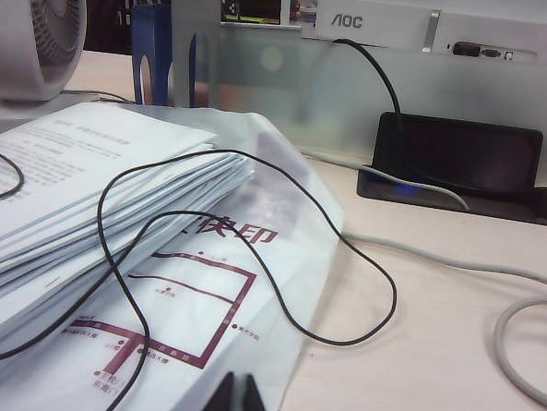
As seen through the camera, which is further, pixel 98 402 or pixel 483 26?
pixel 483 26

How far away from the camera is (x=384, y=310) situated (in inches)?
14.04

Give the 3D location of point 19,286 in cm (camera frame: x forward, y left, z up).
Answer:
(25.7, 15.4, -4.9)

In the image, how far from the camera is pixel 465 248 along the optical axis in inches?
17.80

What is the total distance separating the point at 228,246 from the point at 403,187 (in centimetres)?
31.1

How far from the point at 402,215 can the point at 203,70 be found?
14.34 inches

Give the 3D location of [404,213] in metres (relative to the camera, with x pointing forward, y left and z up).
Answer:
(0.515, -0.162, -0.010)

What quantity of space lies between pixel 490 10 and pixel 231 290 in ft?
2.19

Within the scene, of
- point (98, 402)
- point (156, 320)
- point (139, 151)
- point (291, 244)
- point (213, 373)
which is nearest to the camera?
point (98, 402)

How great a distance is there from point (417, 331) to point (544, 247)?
23.4cm

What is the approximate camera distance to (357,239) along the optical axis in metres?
0.45

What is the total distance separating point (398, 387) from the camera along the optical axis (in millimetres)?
287

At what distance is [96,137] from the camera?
1.444ft

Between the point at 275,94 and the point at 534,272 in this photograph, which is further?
the point at 275,94

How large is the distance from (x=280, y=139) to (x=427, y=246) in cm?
20.3

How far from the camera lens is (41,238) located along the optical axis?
0.28 meters

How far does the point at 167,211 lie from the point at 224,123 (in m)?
0.19

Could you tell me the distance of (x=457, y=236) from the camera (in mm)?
474

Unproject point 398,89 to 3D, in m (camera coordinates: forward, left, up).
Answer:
(0.623, -0.185, 0.172)

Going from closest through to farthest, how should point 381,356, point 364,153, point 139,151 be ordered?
point 381,356, point 139,151, point 364,153

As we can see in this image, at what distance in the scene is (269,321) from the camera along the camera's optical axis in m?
0.31

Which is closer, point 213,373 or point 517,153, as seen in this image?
point 213,373

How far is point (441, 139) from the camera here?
1.996ft
